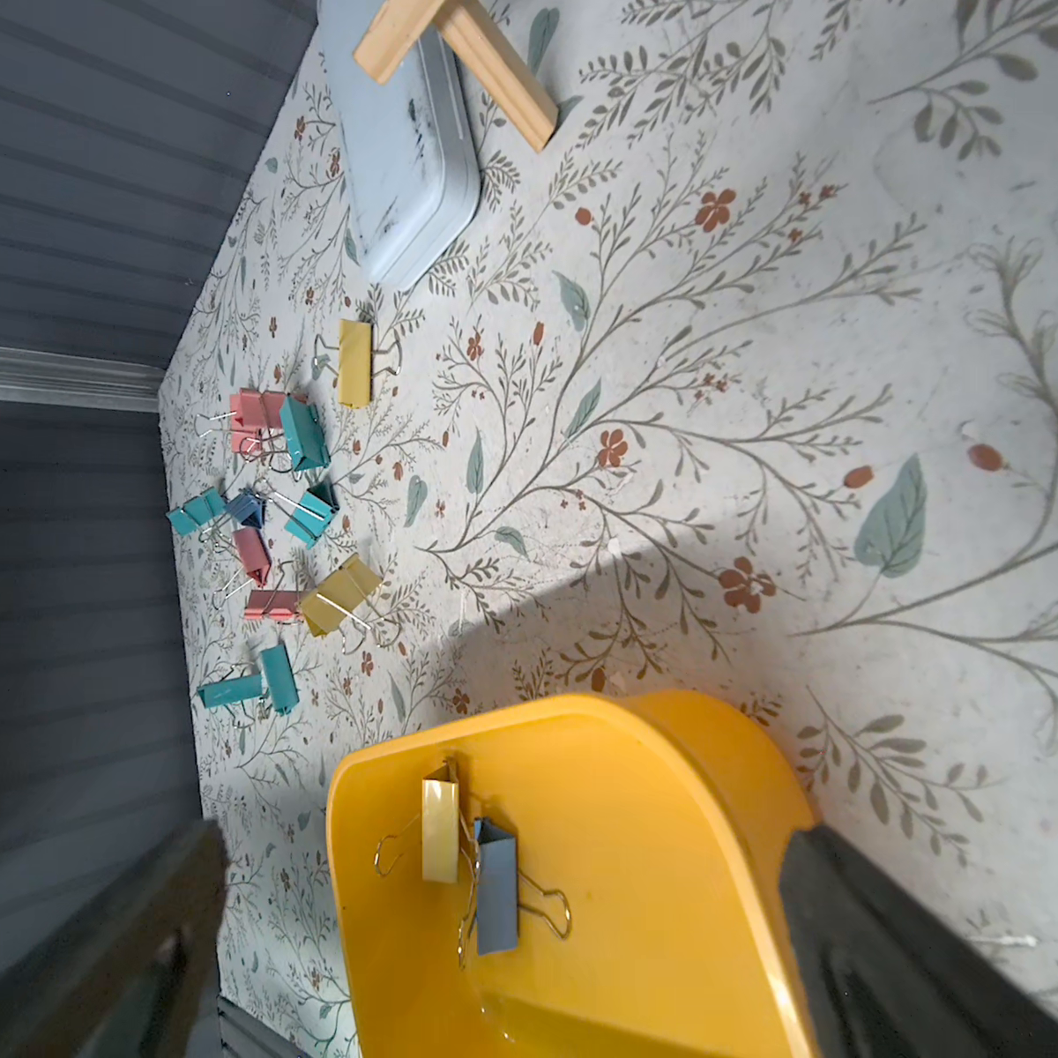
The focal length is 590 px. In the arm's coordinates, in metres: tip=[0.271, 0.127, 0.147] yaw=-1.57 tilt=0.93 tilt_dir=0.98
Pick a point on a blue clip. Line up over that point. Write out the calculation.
Blue clip: pixel (302, 431)
Going straight down, the gripper lands at: (841, 692)
Error right in the picture ≈ -0.363 m
Error up in the picture ≈ 0.110 m
Picture right, in the arm's axes = (cos(yaw), sin(yaw)) = (cos(-1.57), sin(-1.57)) = (0.001, -1.000)
Picture up, in the arm's axes = (-sin(yaw), cos(yaw)) = (1.000, 0.001)
Move = error right × picture right + error up × picture up = -0.363 × (0.001, -1.000) + 0.110 × (1.000, 0.001) = (0.110, 0.363) m
Target = tip + move = (0.271, 0.127) + (0.110, 0.363) = (0.381, 0.490) m
Distance to move = √(0.110² + 0.363²) = 0.379 m
Lined up to begin with (within 0.02 m)? 0.379 ≥ 0.02, so no
